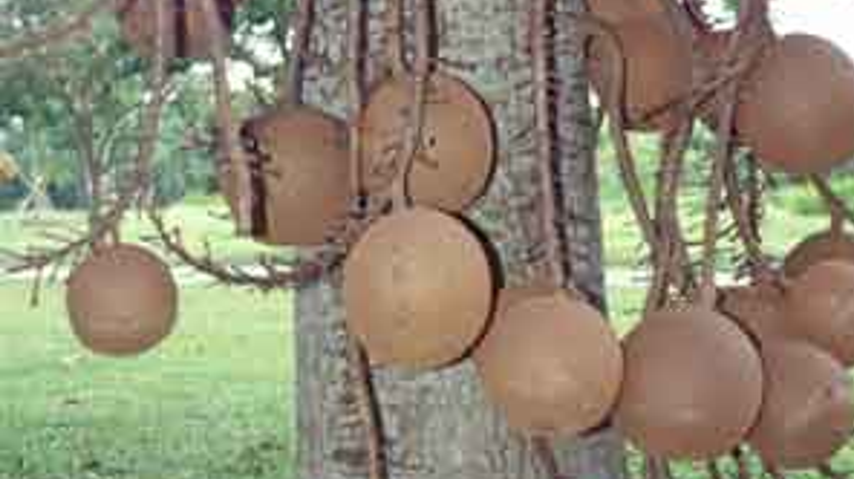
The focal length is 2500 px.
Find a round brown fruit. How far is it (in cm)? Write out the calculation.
Pixel: (416, 289)
Edges: (408, 365), (428, 209)
Span in pixels = √((428 − 408)² + (365 − 209)²) = 157 px
Real span ≈ 19.0 cm
Depth = focal length × real span ÷ span in pixels = 2500 × 19.0 ÷ 157 = 302.5 cm
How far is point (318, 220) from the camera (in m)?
3.278
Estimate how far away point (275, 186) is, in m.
3.248
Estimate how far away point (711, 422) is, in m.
3.191
